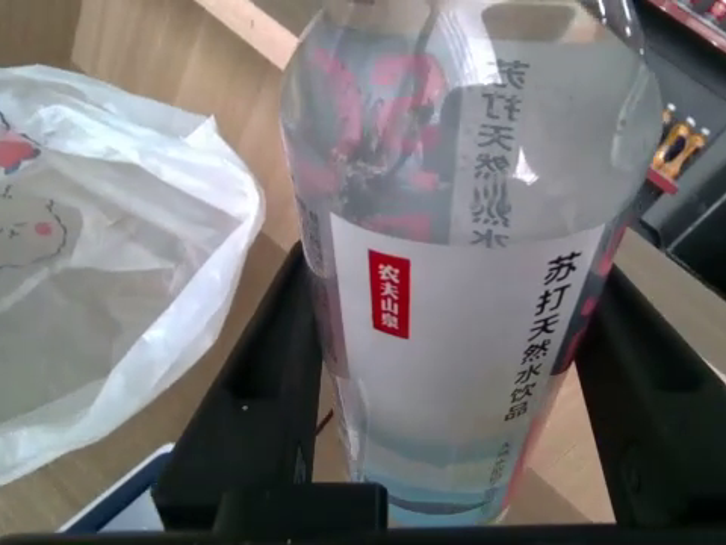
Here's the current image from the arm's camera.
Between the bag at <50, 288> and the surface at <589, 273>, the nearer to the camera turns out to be the surface at <589, 273>.
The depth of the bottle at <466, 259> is 6.8 cm.
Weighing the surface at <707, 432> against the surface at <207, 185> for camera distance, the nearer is the surface at <707, 432>.
